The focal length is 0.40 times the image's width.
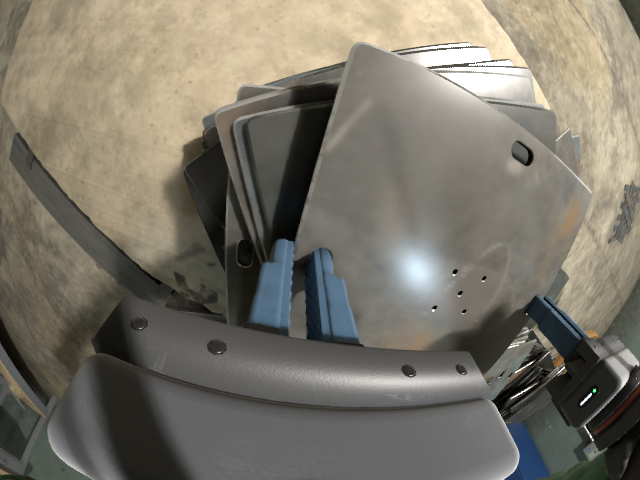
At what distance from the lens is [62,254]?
51.5 centimetres

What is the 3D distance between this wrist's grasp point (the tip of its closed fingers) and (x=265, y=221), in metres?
0.036

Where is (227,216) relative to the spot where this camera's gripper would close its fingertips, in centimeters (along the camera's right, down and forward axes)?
(-5.6, -2.8, 3.0)

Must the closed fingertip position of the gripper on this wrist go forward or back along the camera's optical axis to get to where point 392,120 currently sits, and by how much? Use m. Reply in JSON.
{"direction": "back", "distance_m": 0.036}

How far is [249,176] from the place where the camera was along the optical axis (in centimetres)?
15.3

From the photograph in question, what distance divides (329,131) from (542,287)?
0.779 ft

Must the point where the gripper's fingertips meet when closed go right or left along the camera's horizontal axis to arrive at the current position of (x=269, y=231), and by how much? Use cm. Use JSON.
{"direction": "left", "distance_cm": 2.0}

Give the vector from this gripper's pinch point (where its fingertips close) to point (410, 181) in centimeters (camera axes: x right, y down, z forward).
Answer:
(6.1, -4.2, -2.1)

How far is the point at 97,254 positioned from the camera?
474 millimetres

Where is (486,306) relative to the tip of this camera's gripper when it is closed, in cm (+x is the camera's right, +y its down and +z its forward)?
(15.0, 4.4, 2.6)

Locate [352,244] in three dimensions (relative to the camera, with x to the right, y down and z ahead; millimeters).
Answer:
(18, 3, 144)

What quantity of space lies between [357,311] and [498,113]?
156mm

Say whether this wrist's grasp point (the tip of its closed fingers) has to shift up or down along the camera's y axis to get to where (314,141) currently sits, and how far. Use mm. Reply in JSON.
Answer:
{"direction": "up", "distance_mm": 68}

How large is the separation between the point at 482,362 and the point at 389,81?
0.274m

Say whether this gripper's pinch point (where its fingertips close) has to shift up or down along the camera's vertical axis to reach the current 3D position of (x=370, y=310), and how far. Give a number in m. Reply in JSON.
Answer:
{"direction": "down", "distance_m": 0.037}

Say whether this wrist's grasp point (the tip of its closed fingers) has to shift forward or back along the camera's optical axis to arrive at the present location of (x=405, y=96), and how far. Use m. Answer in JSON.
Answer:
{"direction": "back", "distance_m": 0.041}

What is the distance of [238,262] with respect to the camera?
0.200 metres

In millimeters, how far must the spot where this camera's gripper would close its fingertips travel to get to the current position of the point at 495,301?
166

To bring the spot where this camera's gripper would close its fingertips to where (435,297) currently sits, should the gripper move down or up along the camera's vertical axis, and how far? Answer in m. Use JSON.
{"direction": "down", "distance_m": 0.030}

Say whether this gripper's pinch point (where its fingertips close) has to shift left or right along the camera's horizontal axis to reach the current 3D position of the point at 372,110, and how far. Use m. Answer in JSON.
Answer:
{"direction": "right", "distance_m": 0.038}
